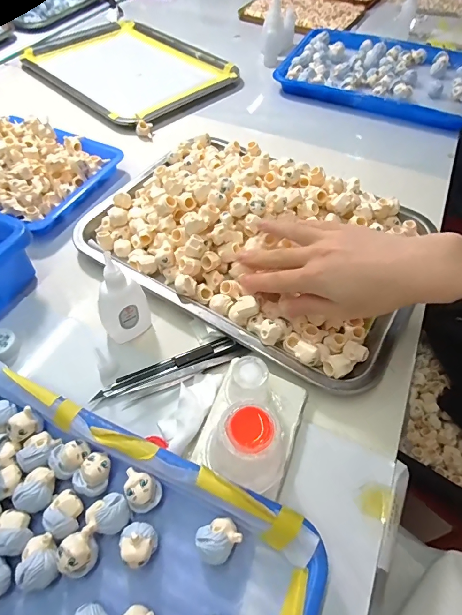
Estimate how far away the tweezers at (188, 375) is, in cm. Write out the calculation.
Edges: (122, 403), (247, 349)
Physical size across the view ≈ 12.0 cm
Size in the image = √((247 - 122)² + (403 - 349)²) = 136 px
Focal length ≈ 360 px
Depth = focal length × physical size / size in the image = 360 × 12.0 / 136 = 31.8 cm
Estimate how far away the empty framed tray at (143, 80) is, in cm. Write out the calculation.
Edges: (21, 58), (239, 81)
Physical size across the view ≈ 39.9 cm
Size in the image = √((239 - 21)² + (81 - 58)²) = 219 px
Depth = focal length × physical size / size in the image = 360 × 39.9 / 219 = 65.6 cm
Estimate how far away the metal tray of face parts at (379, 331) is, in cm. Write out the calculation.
Edges: (88, 212), (389, 362)
Physical size across the view ≈ 36.3 cm
Size in the image = √((389 - 88)² + (362 - 212)²) = 336 px
Depth = focal length × physical size / size in the image = 360 × 36.3 / 336 = 38.9 cm
